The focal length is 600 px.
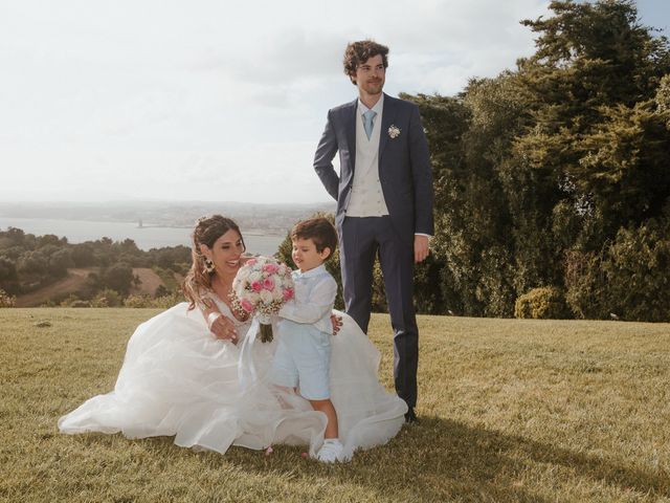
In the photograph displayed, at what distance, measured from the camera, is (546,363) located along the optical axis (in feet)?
24.7

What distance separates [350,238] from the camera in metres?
4.66

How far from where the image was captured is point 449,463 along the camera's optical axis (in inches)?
154

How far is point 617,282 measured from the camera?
52.4 feet

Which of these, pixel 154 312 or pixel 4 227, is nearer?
pixel 154 312

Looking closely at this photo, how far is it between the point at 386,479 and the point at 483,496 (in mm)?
559

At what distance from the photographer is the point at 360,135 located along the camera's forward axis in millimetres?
4672

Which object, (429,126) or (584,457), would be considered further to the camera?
(429,126)

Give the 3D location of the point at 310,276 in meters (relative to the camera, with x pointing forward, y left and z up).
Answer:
(4.15, 0.17, -0.17)

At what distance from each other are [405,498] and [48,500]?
1907mm

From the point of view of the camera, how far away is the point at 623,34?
16.8m

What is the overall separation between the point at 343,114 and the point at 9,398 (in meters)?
3.92

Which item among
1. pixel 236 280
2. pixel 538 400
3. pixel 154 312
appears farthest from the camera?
pixel 154 312

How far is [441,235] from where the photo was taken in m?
22.1

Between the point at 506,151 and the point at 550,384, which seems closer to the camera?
the point at 550,384

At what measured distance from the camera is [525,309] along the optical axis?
1784 centimetres

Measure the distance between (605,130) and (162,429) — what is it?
15515 millimetres

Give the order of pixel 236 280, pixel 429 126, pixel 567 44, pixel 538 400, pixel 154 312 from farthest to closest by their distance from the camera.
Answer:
1. pixel 429 126
2. pixel 567 44
3. pixel 154 312
4. pixel 538 400
5. pixel 236 280

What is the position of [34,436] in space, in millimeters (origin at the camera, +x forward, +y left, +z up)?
(4262, 2138, -1313)

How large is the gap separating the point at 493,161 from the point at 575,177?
3.05 m

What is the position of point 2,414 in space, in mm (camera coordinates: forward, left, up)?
(4910, 2720, -1332)

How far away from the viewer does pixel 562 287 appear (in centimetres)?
1808

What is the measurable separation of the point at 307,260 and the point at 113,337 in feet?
22.2
